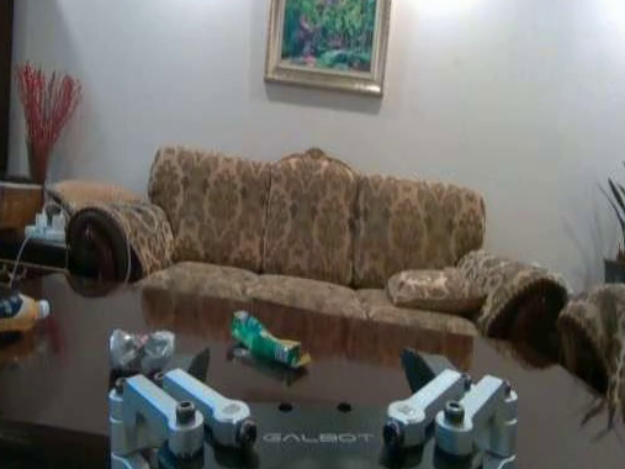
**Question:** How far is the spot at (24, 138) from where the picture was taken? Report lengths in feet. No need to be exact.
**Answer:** 9 feet.

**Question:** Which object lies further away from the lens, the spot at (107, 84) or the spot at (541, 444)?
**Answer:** The spot at (107, 84).

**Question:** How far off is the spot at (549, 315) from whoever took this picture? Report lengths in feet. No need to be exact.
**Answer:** 6 feet.

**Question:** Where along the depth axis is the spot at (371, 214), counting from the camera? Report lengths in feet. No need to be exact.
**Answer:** 8 feet.

